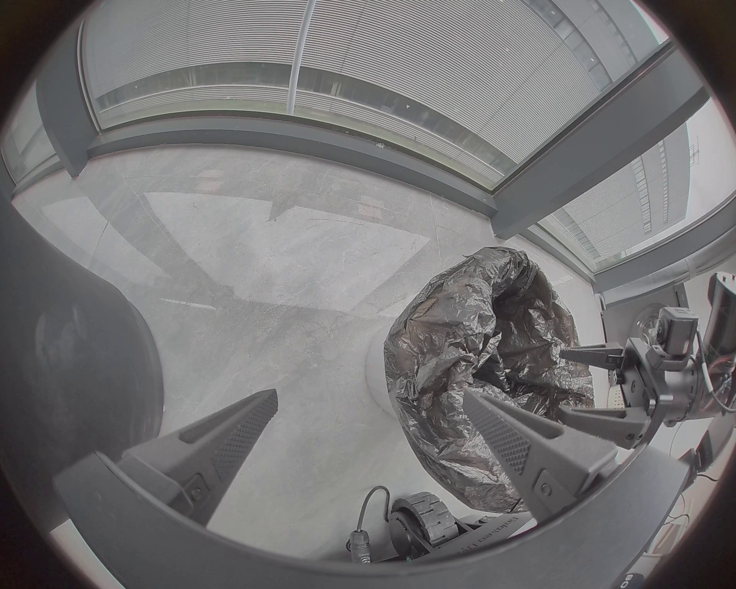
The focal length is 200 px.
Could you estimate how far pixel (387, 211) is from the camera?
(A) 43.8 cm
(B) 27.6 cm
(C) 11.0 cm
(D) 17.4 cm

A

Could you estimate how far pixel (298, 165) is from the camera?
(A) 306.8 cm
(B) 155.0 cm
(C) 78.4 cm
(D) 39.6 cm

D

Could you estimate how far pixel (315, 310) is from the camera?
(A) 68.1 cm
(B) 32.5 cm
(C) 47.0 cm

B

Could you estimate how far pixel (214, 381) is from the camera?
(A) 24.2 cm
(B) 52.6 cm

A

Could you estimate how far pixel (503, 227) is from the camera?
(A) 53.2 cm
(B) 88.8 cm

A

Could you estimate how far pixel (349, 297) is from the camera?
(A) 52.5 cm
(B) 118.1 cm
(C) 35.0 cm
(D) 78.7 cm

C

